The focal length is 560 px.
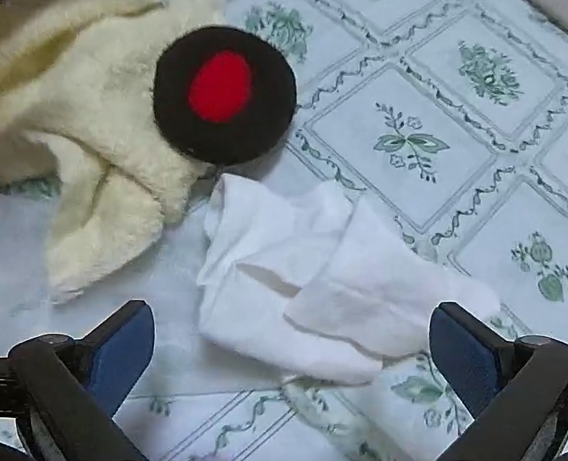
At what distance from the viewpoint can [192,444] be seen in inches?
8.46

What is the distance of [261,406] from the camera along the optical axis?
226 mm

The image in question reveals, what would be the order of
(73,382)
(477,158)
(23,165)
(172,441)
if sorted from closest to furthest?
(73,382), (172,441), (23,165), (477,158)

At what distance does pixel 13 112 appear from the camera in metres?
0.23

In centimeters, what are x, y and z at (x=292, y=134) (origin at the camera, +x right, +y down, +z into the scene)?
(0.4, -4.8, 28.7)

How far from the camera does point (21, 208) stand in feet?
0.81

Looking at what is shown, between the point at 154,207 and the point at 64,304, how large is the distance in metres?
0.06

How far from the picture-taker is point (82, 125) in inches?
8.87

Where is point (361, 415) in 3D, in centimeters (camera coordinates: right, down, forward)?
(3.2, 7.7, 22.8)

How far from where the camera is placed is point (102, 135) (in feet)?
0.74

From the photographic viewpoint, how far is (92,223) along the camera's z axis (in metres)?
0.23

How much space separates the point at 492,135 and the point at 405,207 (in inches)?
2.96

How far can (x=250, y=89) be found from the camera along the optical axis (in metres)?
0.26

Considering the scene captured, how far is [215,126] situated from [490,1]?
9.16 inches

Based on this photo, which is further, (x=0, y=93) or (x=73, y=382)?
(x=0, y=93)

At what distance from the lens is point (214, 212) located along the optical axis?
9.25 inches

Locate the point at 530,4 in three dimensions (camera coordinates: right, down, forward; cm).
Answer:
(17.8, -16.0, 36.4)

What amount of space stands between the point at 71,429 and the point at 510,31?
1.197ft

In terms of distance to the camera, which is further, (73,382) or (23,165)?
(23,165)

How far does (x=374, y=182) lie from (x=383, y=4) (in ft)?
0.44

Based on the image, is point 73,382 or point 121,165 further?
point 121,165

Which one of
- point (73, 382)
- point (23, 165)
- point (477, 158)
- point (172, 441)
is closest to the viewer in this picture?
point (73, 382)

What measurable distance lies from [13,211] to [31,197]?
11 mm
